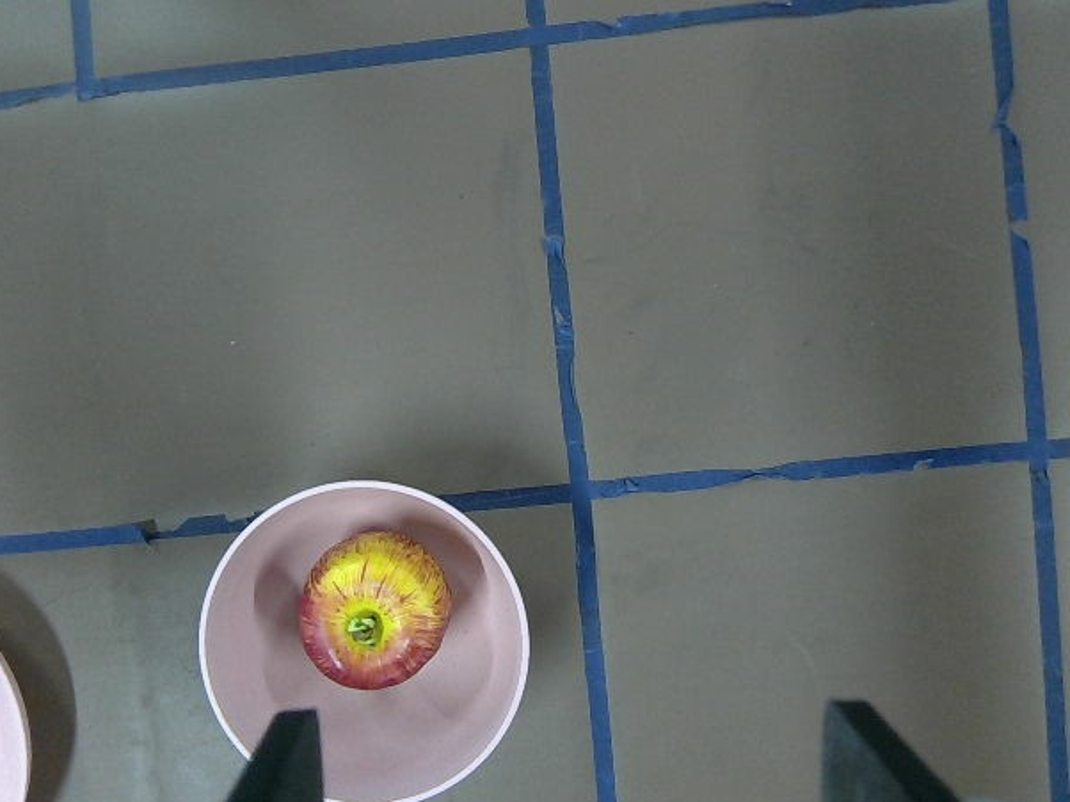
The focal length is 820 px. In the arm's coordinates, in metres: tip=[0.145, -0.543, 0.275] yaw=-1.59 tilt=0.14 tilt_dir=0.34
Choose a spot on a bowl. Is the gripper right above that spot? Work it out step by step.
Bowl: pixel (400, 742)
Spot straight below the gripper: (555, 554)
Offset right in the image ≈ -0.078 m
Offset up in the image ≈ -0.090 m
Image right, in the arm's axes = (cos(yaw), sin(yaw)) = (cos(-1.59), sin(-1.59)) = (-0.019, -1.000)
Image up, in the arm's axes = (-sin(yaw), cos(yaw)) = (1.000, -0.019)
Move = offset right × image right + offset up × image up = -0.078 × (-0.019, -1.000) + (-0.090) × (1.000, -0.019) = (-0.089, 0.080) m
Goal = tip + move = (0.145, -0.543) + (-0.089, 0.080) = (0.056, -0.463) m
Distance to move = √((-0.089)² + 0.080²) = 0.120 m
Lined up (within 0.02 m)? 0.120 ≥ 0.02, so no
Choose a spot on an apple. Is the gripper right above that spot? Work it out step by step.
Apple: pixel (377, 600)
Spot straight below the gripper: (555, 554)
Offset right in the image ≈ -0.081 m
Offset up in the image ≈ -0.013 m
Image right, in the arm's axes = (cos(yaw), sin(yaw)) = (cos(-1.59), sin(-1.59)) = (-0.019, -1.000)
Image up, in the arm's axes = (-sin(yaw), cos(yaw)) = (1.000, -0.019)
Move = offset right × image right + offset up × image up = -0.081 × (-0.019, -1.000) + (-0.013) × (1.000, -0.019) = (-0.011, 0.081) m
Goal = tip + move = (0.145, -0.543) + (-0.011, 0.081) = (0.134, -0.462) m
Distance to move = √((-0.011)² + 0.081²) = 0.082 m
Lined up (within 0.02 m)? 0.082 ≥ 0.02, so no
